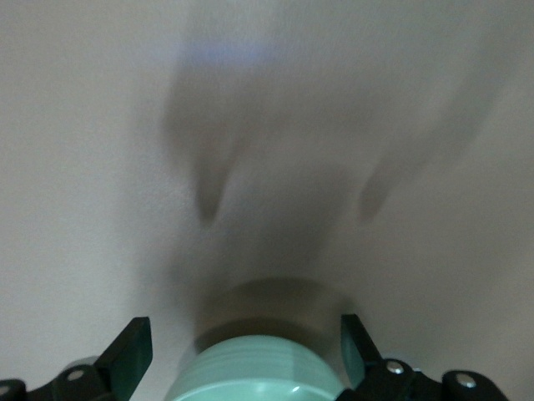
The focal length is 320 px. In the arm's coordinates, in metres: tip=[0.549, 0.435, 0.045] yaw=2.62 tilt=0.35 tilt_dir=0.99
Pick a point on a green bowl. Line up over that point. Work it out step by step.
Green bowl: pixel (265, 368)
Going straight down, the gripper lands at: (252, 261)
Error right in the picture ≈ 0.008 m
Error up in the picture ≈ -0.037 m
Picture right, in the arm's axes = (cos(yaw), sin(yaw)) = (cos(2.62), sin(2.62)) = (-0.867, 0.498)
Picture up, in the arm's axes = (-sin(yaw), cos(yaw)) = (-0.498, -0.867)
Move = error right × picture right + error up × picture up = 0.008 × (-0.867, 0.498) + (-0.037) × (-0.498, -0.867) = (0.011, 0.036) m
Goal = tip + move = (0.549, 0.435) + (0.011, 0.036) = (0.560, 0.471) m
Length of the move = √(0.011² + 0.036²) = 0.038 m
Lined up before moving (within 0.02 m)? 0.038 ≥ 0.02, so no
